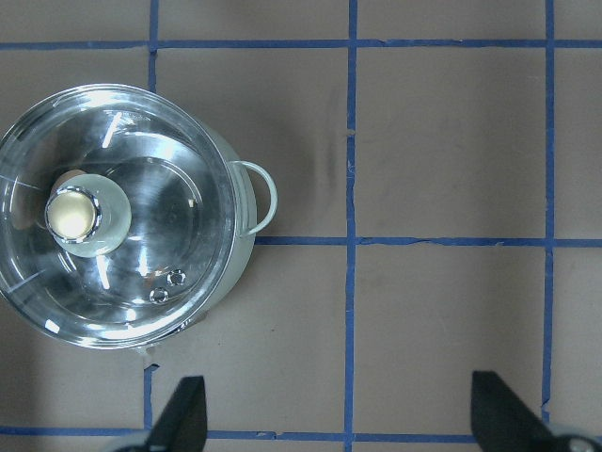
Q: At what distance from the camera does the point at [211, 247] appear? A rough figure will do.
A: Roughly 45 cm from the viewpoint.
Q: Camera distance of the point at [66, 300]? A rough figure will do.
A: I'd say 42 cm.
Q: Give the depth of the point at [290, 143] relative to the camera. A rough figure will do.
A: Approximately 52 cm.
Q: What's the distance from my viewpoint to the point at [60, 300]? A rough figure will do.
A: About 42 cm from the camera.
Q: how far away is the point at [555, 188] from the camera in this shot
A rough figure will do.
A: 52 cm or so.
